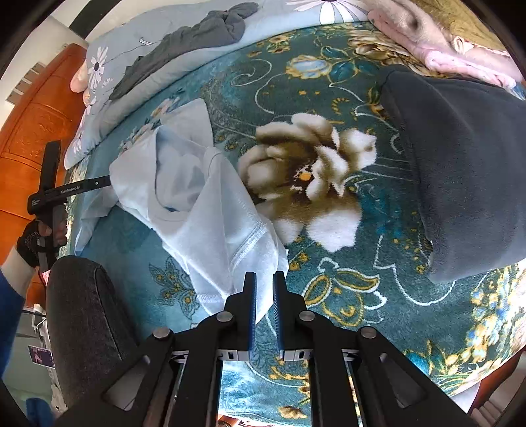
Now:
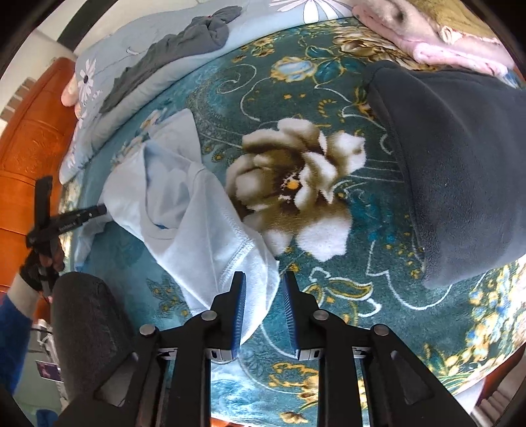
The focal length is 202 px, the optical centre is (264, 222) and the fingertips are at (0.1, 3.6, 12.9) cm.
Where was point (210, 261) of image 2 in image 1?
[223, 242]
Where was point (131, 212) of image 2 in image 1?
[140, 193]
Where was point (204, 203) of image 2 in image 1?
[219, 186]
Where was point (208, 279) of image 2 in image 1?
[219, 261]
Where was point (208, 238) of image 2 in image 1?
[222, 220]
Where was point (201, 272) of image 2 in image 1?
[211, 254]
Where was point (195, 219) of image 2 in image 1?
[209, 201]
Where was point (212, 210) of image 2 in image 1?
[226, 194]
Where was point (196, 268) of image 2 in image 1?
[206, 249]
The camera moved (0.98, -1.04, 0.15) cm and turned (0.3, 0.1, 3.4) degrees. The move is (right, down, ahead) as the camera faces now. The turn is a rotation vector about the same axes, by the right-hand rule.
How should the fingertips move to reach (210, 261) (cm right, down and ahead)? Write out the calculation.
In image 1: (223, 242)
Lens distortion: too large to triangulate
Depth ≈ 14.1 cm
Right of the camera ≈ -3.9 cm
Down from the camera ≈ 2.8 cm
From the fingertips = (right, down, depth) - fingertips = (-3.9, 2.8, 14.1) - (0.1, 3.6, 12.9) = (-4.0, -0.8, 1.2) cm
Between the fingers? maybe
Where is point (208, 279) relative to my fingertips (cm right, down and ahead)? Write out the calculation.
In image 1: (219, 261)
Lens distortion: too large to triangulate
Depth ≈ 14.2 cm
Right of the camera ≈ -4.1 cm
Down from the camera ≈ 4.2 cm
From the fingertips = (right, down, depth) - fingertips = (-4.1, 4.2, 14.2) - (0.1, 3.6, 12.9) = (-4.2, 0.6, 1.3) cm
Between the fingers? maybe
